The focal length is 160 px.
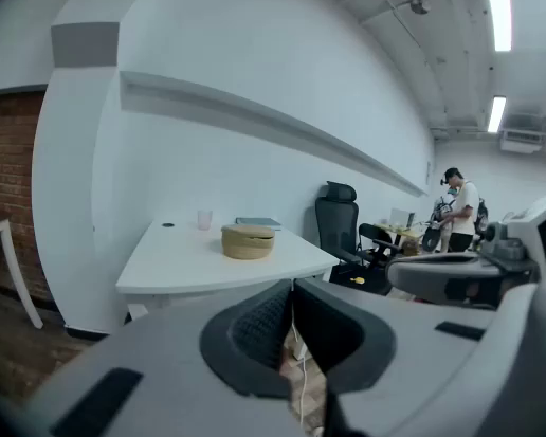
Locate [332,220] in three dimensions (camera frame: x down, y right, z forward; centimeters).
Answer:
(2.5, 50.5, 129.6)

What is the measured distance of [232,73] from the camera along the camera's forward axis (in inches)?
25.04

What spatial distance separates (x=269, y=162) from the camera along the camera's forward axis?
1.058 m

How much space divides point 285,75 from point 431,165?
5029mm

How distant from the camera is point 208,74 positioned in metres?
0.591

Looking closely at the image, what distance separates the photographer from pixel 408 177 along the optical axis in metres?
2.141

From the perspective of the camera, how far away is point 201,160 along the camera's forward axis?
2.799 ft

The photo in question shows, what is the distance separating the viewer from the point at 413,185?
2471 mm

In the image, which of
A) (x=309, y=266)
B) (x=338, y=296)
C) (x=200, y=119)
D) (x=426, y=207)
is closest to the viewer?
(x=338, y=296)

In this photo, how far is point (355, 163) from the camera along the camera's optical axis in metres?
1.524

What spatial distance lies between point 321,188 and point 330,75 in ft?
3.214

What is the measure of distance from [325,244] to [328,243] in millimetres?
38

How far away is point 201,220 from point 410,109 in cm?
355.4

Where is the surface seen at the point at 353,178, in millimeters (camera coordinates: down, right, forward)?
(-432, 888, 1573)

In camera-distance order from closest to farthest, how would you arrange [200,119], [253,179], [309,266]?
[309,266]
[200,119]
[253,179]

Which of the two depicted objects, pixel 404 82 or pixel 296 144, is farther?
pixel 404 82

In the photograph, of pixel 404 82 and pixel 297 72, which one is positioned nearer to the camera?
pixel 297 72

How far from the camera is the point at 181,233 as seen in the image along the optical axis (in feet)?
2.391

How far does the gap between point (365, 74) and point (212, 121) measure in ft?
5.477

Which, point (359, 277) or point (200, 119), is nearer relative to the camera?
point (200, 119)

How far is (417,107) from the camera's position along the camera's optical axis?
80.74 inches

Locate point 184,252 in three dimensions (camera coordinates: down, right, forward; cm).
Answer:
(13.2, -33.3, 57.4)

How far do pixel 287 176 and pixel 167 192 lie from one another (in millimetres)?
798
